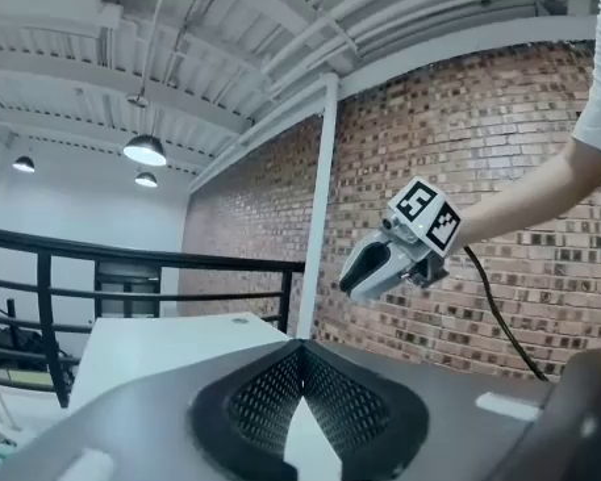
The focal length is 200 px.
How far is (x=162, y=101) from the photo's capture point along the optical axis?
197.9cm

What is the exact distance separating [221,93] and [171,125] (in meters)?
1.541

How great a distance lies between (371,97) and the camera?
128.2 centimetres

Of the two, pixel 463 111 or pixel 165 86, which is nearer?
pixel 463 111

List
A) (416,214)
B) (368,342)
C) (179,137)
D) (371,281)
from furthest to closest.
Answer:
1. (179,137)
2. (368,342)
3. (371,281)
4. (416,214)

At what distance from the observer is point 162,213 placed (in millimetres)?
4892

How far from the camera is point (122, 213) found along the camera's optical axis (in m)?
4.182

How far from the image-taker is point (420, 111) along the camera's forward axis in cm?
100.2

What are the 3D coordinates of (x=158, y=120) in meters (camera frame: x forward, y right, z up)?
(2.832, -2.562, 2.185)

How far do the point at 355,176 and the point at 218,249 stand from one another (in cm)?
248.4

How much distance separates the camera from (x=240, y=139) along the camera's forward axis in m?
2.619

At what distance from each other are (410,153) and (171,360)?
4.698 feet

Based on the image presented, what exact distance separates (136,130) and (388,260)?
5.019 m

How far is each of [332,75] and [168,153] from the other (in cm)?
404.7

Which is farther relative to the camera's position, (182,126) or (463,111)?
(182,126)

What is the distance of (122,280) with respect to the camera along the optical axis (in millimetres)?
4685

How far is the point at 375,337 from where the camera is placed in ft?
3.506

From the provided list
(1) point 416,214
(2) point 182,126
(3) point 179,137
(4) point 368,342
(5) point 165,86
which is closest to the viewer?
(1) point 416,214

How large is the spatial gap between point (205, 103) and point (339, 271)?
2922 millimetres

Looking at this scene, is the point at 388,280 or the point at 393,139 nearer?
the point at 388,280

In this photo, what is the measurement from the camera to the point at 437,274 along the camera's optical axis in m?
0.257

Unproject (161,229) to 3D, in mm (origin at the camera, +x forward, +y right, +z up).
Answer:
(4906, -3894, 324)

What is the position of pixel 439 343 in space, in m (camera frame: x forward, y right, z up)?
(0.802, 0.695, -0.514)
